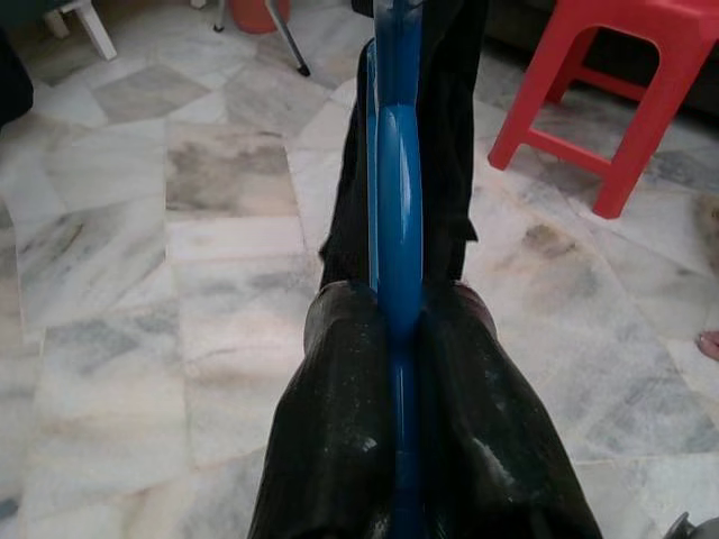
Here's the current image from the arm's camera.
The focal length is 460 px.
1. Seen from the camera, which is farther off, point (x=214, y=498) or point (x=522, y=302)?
Point (x=522, y=302).
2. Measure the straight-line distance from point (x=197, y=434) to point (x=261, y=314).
About 243 millimeters, straight-line.
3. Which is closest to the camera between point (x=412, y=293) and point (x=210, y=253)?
Point (x=412, y=293) sits closer.
